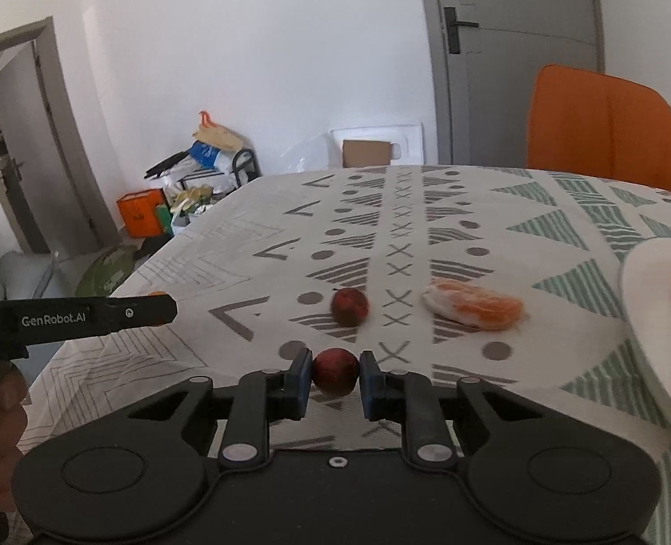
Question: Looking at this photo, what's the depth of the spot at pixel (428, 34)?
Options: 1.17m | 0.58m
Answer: 1.17m

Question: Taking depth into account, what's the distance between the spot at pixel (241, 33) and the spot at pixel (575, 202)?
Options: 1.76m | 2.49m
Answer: 1.76m

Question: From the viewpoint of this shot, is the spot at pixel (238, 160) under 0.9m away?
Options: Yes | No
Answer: No

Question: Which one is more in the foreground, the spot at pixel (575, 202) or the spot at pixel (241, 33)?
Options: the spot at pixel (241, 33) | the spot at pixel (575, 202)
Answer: the spot at pixel (575, 202)

